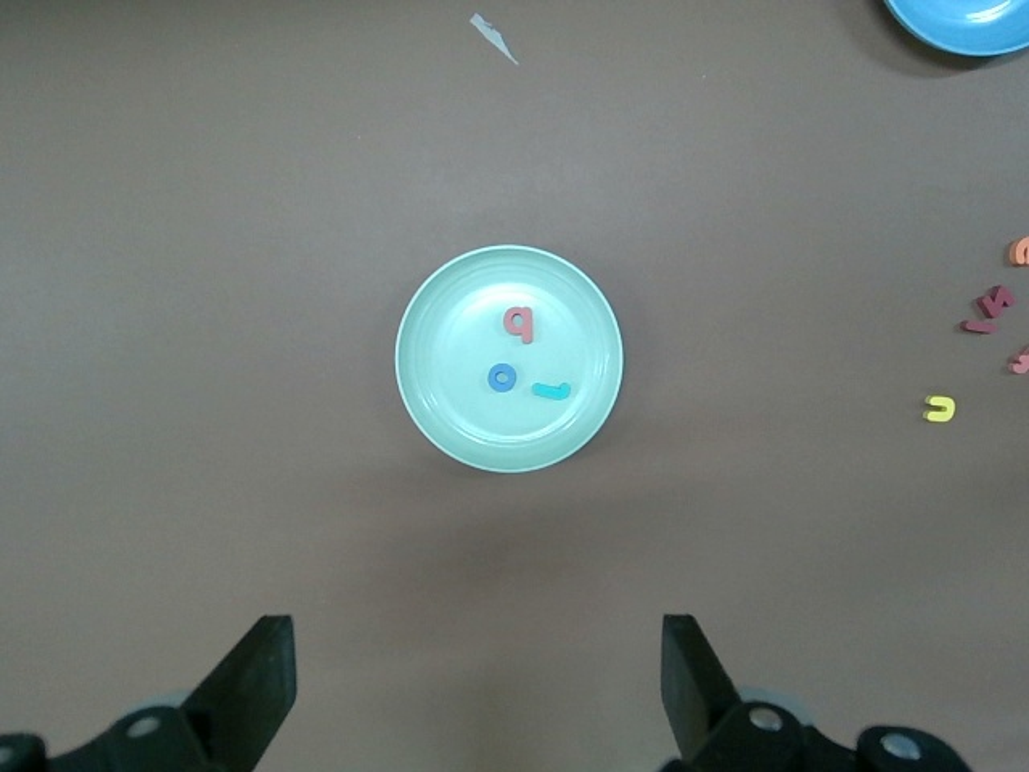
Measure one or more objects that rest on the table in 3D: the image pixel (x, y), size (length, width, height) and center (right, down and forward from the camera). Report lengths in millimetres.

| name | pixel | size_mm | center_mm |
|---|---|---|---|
| mint green plate | [508, 359] | [194, 192, 23] | [-5, -24, 556] |

